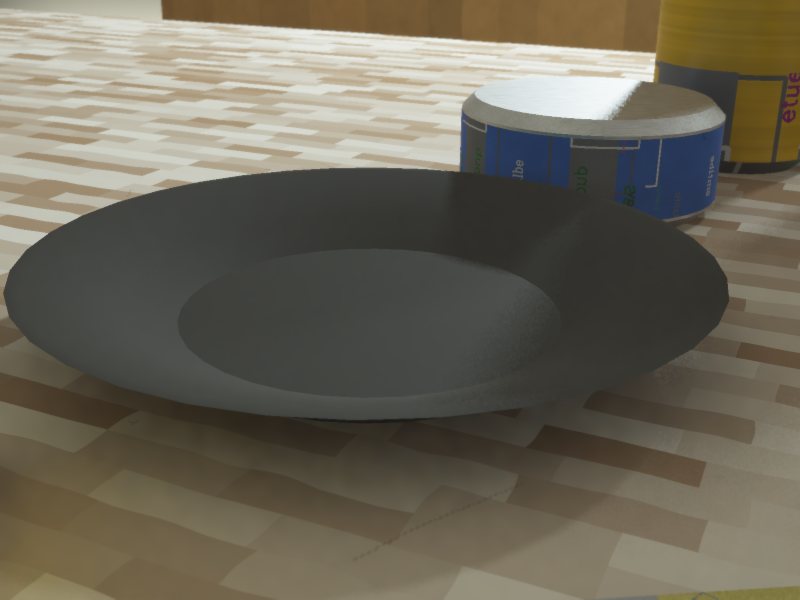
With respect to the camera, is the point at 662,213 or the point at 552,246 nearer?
the point at 552,246

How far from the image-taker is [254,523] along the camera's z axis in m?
0.16

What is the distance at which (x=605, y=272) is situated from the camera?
9.53 inches

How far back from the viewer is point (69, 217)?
0.31 metres

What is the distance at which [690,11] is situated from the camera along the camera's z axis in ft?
1.17

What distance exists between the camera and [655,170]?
0.29m

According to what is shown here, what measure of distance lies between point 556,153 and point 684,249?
0.225 ft

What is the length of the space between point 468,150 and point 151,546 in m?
0.20

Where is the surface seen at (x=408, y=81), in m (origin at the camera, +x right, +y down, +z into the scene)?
(0.005, -0.122, 0.556)

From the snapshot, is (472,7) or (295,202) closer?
(295,202)

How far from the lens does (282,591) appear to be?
0.15 m

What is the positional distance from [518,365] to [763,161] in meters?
0.20

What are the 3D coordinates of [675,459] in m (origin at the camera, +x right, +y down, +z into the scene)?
(0.050, 0.029, 0.181)

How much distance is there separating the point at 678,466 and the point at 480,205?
123 millimetres

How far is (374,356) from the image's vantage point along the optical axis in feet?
0.69

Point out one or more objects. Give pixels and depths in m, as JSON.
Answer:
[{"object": "plate", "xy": [366, 293], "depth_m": 0.245}]

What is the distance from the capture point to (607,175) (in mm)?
293

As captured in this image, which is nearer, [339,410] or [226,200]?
[339,410]
